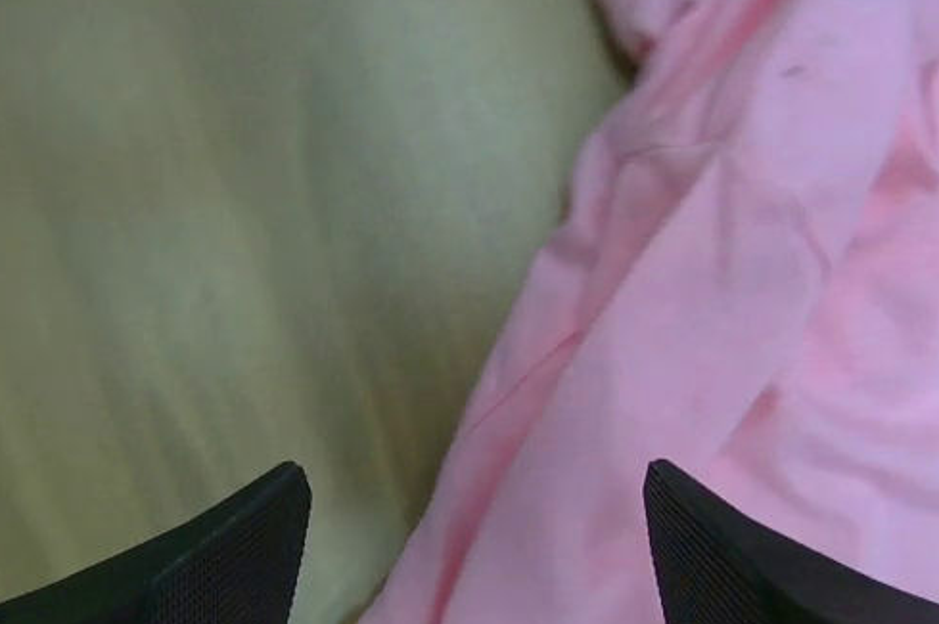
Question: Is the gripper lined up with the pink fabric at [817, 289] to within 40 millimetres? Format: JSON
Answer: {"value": false}

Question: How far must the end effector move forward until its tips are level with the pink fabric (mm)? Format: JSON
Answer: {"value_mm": 67}

